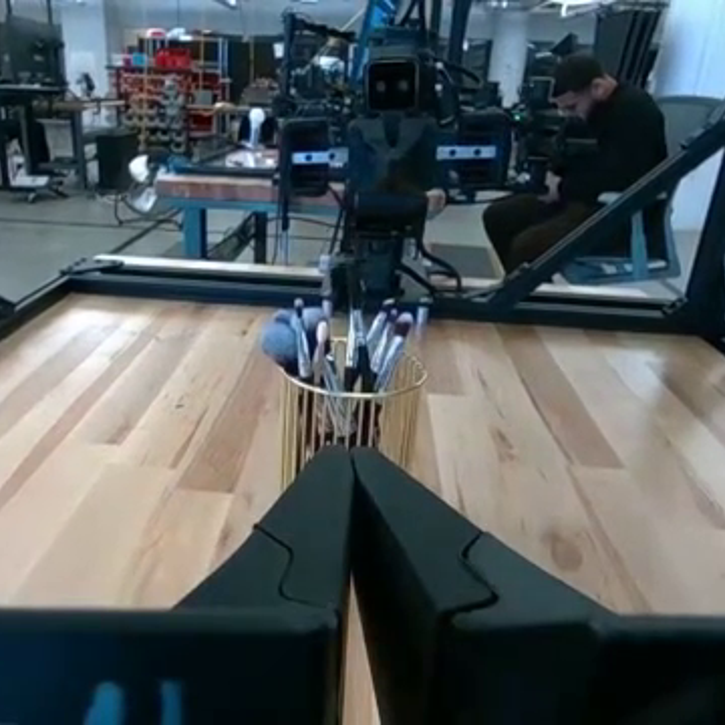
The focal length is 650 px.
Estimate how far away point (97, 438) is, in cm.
46.2
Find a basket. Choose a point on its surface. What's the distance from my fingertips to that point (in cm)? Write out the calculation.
Where the fingertips would meet: pixel (359, 482), depth ≈ 11.0 cm
Basket: pixel (327, 419), depth ≈ 32.4 cm
Ahead = object depth - fingertip depth = 32.4 - 11.0 = 21.4 cm
Right of the fingertips ≈ 0.4 cm
Down from the fingertips ≈ 0.6 cm
Distance = √(ahead² + right² + down²) = √(21.4² + 0.4² + 0.6²) = 21.4 cm
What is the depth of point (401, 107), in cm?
55.3
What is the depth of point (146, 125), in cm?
462.9
